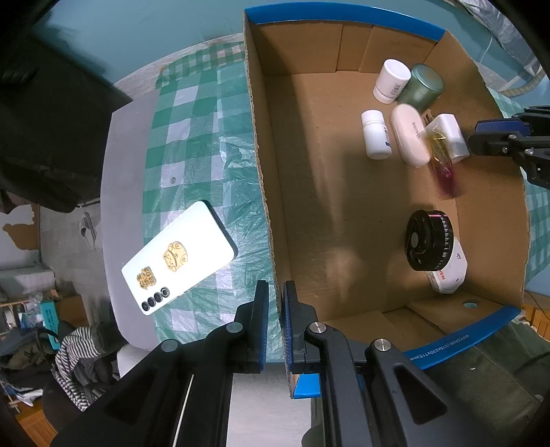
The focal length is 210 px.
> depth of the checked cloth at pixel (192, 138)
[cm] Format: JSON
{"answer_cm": 22.4}
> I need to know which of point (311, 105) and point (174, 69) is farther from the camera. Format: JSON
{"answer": "point (174, 69)"}
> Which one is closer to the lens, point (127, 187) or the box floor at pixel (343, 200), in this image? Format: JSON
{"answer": "box floor at pixel (343, 200)"}
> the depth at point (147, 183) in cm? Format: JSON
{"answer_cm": 23.0}
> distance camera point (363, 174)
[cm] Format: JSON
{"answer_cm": 20.1}
